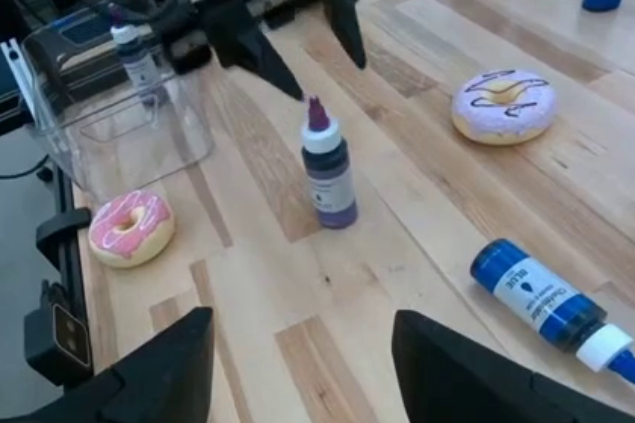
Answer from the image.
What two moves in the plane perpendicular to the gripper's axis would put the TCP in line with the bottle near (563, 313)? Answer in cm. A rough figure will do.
17 cm right, 8 cm down
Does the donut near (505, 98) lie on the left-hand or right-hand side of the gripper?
right
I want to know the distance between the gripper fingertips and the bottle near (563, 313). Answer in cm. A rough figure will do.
roughly 25 cm
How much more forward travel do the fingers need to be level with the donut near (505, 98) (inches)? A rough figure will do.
roughly 14 in
